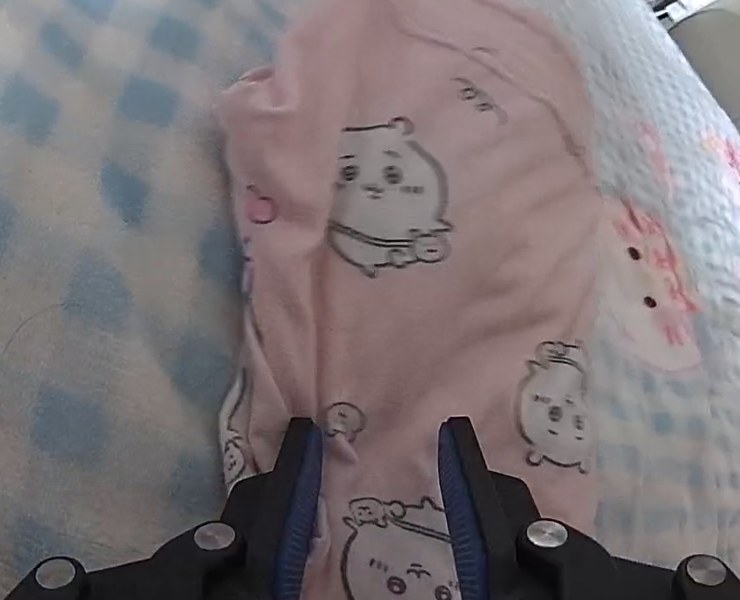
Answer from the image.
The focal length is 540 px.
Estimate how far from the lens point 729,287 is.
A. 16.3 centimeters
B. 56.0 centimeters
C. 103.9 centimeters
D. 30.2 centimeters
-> B.
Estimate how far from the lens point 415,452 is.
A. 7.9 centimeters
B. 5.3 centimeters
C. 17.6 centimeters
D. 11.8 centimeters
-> D.
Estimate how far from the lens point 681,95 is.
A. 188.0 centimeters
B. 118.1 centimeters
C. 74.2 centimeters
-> C.
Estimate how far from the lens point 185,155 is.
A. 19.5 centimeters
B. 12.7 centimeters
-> B.
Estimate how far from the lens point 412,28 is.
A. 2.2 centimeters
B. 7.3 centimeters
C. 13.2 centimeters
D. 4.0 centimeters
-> C.
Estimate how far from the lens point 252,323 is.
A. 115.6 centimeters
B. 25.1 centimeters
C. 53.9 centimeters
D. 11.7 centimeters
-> D.
